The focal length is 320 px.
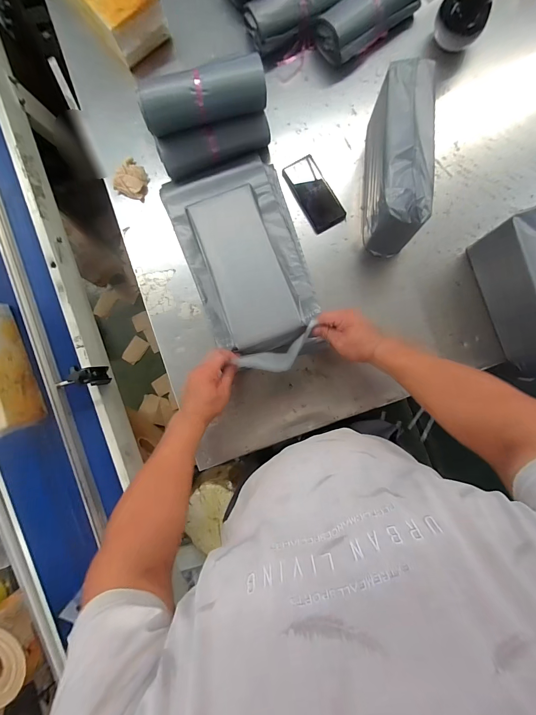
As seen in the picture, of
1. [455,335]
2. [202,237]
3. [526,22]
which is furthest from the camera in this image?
[526,22]

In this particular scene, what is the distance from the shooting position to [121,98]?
2.449ft

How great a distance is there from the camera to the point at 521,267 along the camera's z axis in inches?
22.45

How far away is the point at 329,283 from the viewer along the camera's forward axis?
27.43 inches

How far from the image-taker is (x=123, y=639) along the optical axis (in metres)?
0.27

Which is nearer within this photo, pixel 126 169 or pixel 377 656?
pixel 377 656

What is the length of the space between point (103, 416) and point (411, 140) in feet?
3.07

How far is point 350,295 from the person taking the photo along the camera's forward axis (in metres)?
0.69

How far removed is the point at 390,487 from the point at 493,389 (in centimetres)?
21.8

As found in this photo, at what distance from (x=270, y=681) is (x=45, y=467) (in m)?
0.97

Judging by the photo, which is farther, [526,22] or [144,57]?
[526,22]

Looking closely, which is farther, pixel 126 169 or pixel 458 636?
pixel 126 169

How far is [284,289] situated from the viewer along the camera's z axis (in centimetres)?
59.0

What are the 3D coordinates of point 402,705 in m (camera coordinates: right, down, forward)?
(0.065, 0.168, 0.153)

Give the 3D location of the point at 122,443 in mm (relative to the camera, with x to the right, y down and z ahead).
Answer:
(-404, 239, 879)

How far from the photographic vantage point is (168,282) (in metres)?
0.70

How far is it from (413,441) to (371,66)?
136.9cm

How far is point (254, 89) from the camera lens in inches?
24.07

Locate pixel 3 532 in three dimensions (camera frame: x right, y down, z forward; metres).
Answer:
(-0.729, 0.481, 0.871)

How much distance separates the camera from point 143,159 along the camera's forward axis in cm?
72.8

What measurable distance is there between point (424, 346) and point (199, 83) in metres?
0.67

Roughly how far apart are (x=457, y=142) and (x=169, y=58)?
28.28 inches

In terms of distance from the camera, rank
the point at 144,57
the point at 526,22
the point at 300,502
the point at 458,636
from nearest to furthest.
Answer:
the point at 458,636 < the point at 300,502 < the point at 144,57 < the point at 526,22
